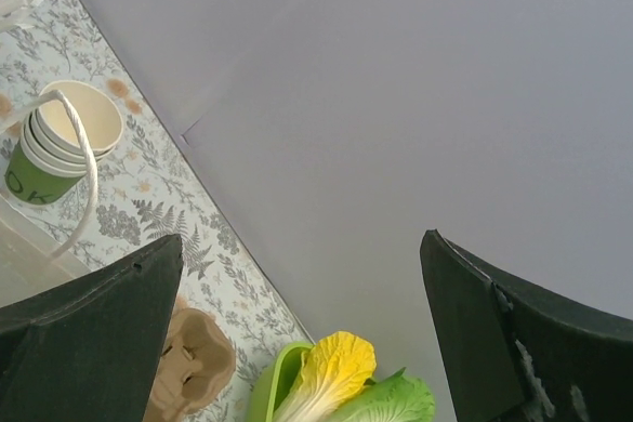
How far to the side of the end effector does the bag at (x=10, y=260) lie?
18.3 cm to the left
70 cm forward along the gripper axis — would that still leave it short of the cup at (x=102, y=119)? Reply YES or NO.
NO
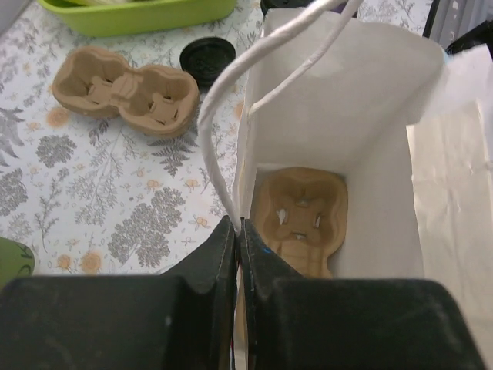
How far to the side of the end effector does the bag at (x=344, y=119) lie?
8.6 cm to the right
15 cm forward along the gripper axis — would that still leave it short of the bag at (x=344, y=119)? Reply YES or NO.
NO
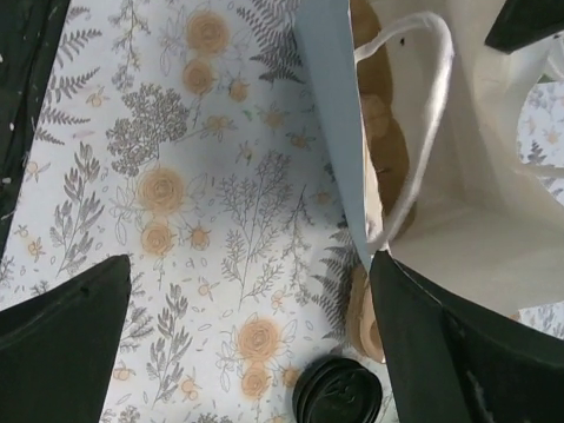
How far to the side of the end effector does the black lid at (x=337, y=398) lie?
8.3 cm to the right
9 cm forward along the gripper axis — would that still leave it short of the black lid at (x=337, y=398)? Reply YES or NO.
NO
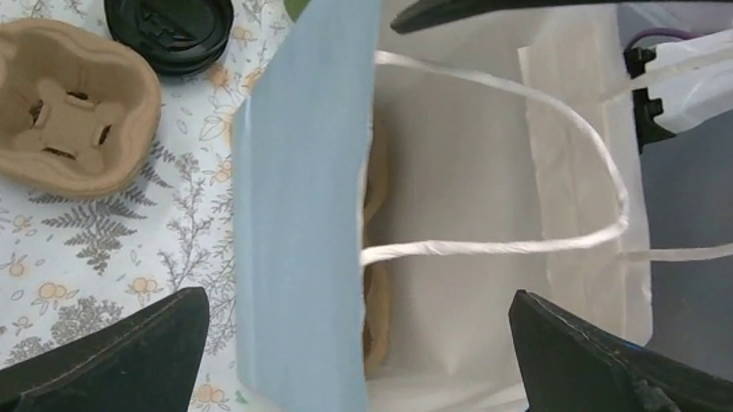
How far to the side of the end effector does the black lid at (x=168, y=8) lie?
15.3 cm to the left
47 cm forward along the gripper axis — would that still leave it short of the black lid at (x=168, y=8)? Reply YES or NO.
NO
